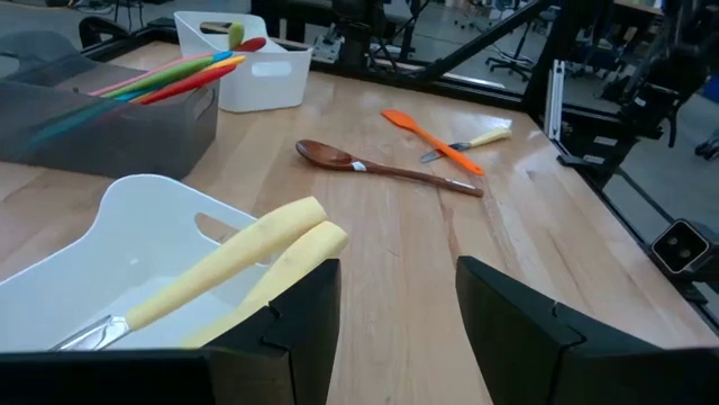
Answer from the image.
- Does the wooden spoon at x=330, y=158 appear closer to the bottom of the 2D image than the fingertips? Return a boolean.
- False
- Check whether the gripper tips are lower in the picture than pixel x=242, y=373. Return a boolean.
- False
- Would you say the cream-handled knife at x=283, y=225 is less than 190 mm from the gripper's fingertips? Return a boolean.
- True
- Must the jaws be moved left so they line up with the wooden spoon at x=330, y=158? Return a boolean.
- True
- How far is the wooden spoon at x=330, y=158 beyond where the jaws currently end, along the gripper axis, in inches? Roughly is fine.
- Approx. 12 in
